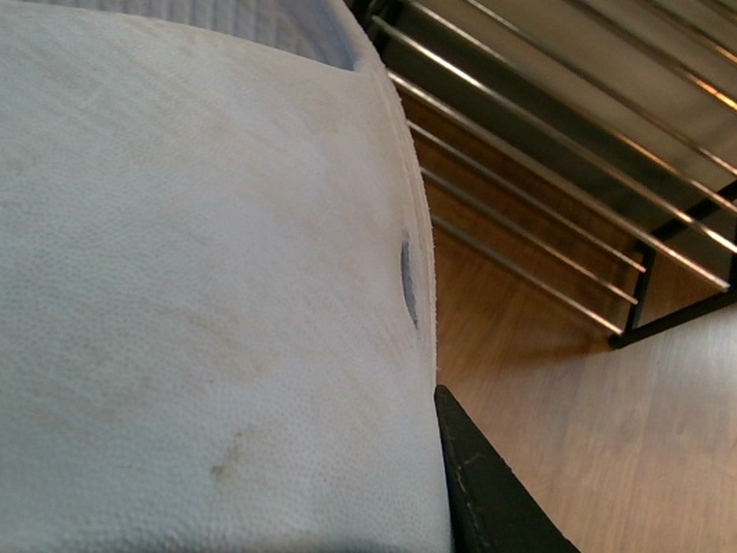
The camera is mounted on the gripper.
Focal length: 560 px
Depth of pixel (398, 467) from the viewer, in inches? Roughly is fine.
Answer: About 3 inches.
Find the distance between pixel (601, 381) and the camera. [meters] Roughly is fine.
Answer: About 0.64 meters.
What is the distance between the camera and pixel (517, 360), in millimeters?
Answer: About 622 millimeters.
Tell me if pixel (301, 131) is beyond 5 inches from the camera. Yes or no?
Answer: No.
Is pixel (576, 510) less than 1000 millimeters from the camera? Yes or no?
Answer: Yes.
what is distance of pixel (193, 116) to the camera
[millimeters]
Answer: About 67 millimeters.
